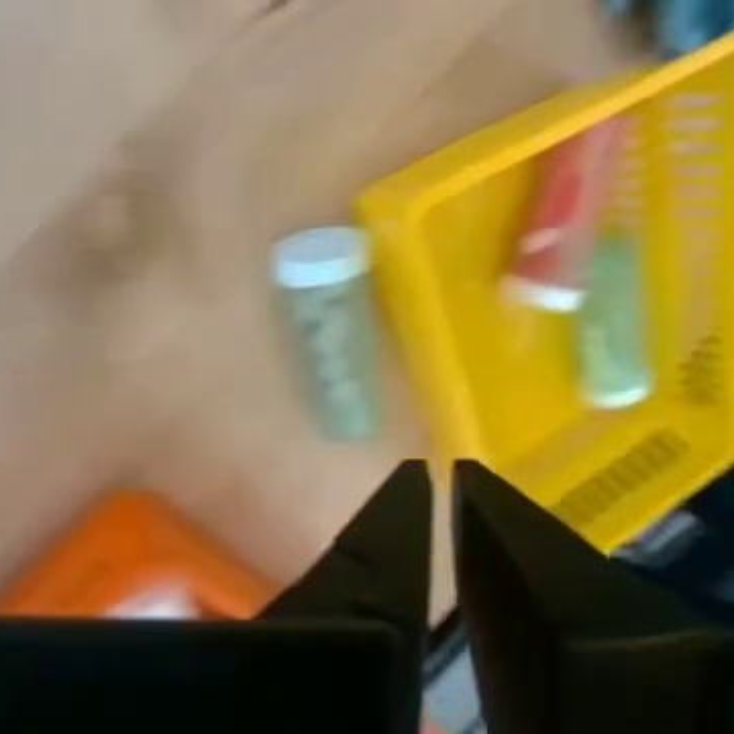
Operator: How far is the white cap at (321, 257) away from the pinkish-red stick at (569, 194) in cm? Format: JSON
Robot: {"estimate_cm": 8.9}
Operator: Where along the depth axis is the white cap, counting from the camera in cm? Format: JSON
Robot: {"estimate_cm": 20.7}
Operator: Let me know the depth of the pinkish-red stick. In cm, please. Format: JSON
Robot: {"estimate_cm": 22.5}
